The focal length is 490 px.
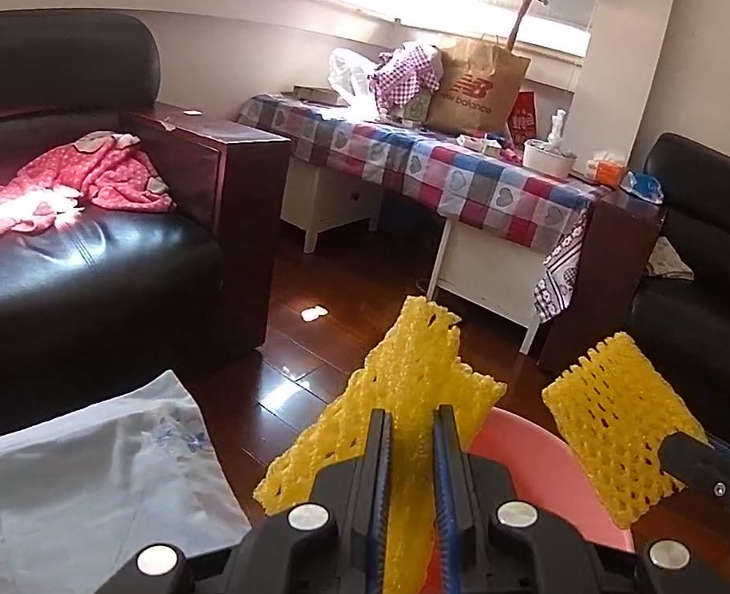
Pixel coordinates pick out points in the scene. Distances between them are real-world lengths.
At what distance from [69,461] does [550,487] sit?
351 millimetres

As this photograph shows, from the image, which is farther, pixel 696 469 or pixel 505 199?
pixel 505 199

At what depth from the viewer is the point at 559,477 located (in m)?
0.335

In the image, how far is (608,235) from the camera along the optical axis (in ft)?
3.714

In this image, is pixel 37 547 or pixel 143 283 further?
pixel 143 283

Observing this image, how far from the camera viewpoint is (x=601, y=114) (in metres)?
1.561

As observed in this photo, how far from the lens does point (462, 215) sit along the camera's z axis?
1405 mm

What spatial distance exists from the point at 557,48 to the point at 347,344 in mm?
1416

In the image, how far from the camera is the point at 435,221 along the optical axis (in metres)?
2.125

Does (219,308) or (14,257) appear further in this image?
(219,308)

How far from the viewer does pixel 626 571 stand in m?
0.065

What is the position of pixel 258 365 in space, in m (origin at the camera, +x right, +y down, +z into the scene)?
(-0.266, 0.169, 1.194)

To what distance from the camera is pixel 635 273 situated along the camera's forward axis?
110.6 centimetres

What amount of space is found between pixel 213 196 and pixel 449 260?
0.824 metres

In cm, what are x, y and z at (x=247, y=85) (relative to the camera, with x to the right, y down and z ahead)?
(-45.7, -78.8, 170.0)

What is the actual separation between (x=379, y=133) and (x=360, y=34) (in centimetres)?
83.7

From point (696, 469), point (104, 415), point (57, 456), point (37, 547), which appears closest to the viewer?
point (696, 469)

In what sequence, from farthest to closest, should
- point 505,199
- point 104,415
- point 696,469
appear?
1. point 505,199
2. point 104,415
3. point 696,469

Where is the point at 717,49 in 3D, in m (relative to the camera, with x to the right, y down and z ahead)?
(1.283, -0.939, 1.307)

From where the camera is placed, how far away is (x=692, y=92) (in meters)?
1.415

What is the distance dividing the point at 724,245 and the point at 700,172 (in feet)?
0.891

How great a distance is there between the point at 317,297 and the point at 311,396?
47.8cm

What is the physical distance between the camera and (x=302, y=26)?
5.632ft
